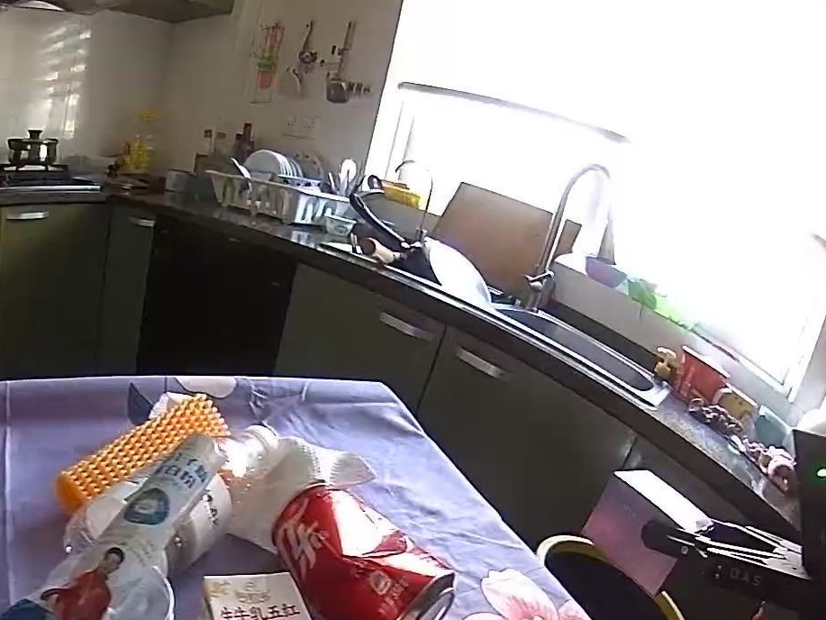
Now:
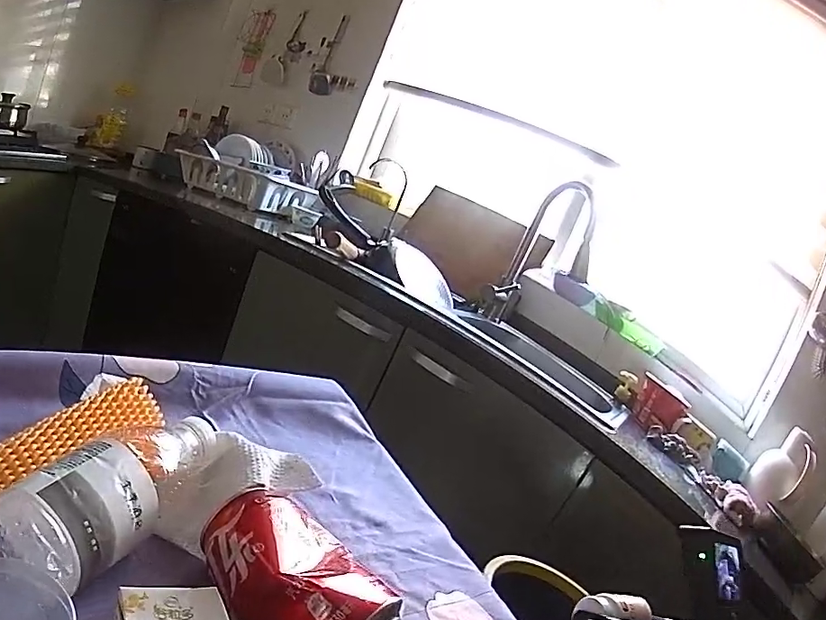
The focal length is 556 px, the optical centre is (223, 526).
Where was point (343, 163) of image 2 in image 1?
[370, 168]
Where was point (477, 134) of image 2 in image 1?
[495, 126]
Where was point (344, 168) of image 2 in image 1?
[371, 174]
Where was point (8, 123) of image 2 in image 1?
[39, 158]
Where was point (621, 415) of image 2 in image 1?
[662, 392]
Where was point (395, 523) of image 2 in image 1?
[449, 510]
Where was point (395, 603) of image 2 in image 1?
[449, 575]
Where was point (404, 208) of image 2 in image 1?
[434, 207]
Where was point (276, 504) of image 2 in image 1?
[335, 496]
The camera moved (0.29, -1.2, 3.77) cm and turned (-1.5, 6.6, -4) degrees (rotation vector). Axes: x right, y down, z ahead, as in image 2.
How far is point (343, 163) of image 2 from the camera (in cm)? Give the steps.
Match in image 1: (370, 168)
Lens distortion: too large to triangulate
Depth by eye ≈ 149.5 cm
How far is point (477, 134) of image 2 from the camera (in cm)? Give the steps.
Match in image 1: (495, 126)
Lens distortion: too large to triangulate
Depth by eye ≈ 122.8 cm
